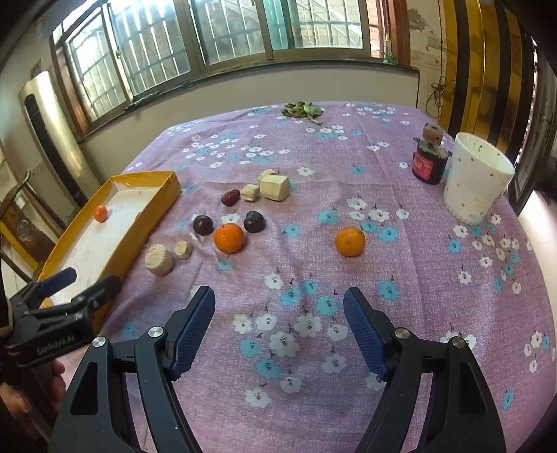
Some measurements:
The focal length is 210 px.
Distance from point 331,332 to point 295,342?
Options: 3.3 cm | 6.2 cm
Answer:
3.3 cm
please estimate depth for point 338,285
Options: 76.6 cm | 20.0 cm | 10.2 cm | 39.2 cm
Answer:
20.0 cm
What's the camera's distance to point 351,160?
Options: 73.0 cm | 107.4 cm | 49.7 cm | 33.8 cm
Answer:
33.8 cm
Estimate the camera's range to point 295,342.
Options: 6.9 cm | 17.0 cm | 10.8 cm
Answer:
17.0 cm
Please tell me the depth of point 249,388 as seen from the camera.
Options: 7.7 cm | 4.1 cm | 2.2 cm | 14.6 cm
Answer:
14.6 cm
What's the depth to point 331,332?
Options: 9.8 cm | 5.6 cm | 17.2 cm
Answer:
17.2 cm
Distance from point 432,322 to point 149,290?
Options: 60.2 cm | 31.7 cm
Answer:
31.7 cm
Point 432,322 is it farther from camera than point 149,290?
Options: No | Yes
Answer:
No
